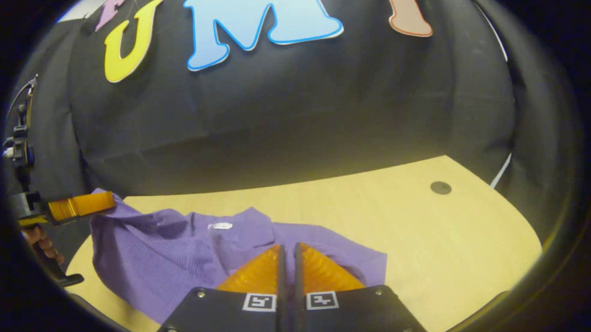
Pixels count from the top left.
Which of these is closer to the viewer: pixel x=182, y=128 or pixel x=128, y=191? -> pixel x=182, y=128
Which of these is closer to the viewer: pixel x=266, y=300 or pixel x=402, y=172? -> pixel x=266, y=300
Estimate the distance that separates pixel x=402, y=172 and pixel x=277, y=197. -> around 0.297m
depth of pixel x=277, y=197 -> around 0.399m
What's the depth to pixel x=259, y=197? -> around 0.408m
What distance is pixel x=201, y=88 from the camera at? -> around 0.342m
